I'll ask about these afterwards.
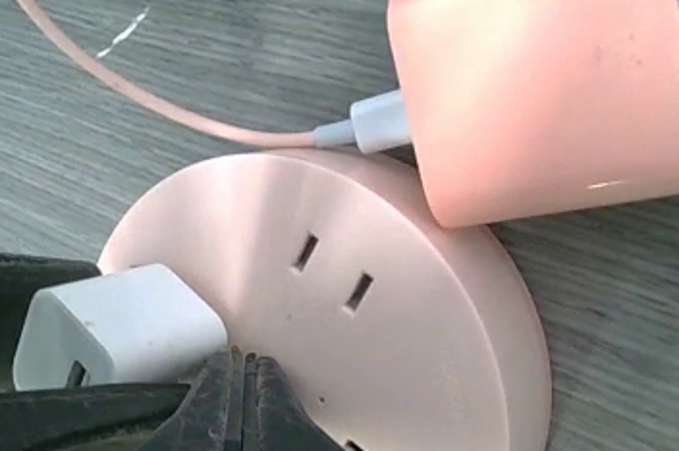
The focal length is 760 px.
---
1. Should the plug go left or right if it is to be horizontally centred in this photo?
right
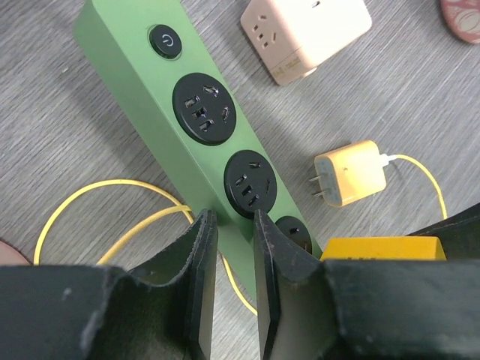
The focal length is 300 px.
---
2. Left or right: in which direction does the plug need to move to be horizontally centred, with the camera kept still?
left
